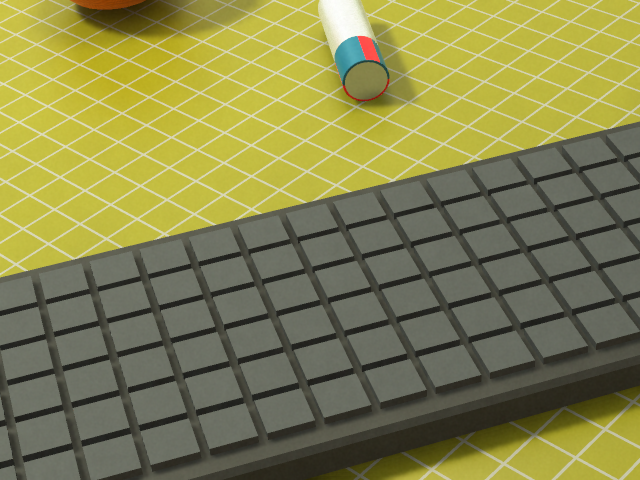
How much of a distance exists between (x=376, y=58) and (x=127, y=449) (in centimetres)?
24.3

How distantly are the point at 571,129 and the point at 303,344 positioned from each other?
0.598 feet

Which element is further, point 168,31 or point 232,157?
point 168,31

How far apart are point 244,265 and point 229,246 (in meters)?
0.013

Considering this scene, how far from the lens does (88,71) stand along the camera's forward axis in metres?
0.696

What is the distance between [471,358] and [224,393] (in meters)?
0.083

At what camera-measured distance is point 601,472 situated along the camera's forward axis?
47.2cm

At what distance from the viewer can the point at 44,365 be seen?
50.7 centimetres

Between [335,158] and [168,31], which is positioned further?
[168,31]

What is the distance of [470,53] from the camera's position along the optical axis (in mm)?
682

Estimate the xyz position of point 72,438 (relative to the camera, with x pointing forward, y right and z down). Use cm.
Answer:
(48.2, -8.0, 6.4)

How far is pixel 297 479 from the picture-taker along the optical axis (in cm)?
47.5

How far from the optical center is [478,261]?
0.536 metres

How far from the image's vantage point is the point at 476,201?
1.846 feet

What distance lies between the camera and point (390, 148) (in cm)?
62.6

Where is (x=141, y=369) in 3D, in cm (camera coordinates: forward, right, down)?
(50.2, -6.0, 4.4)

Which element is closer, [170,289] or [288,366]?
[288,366]
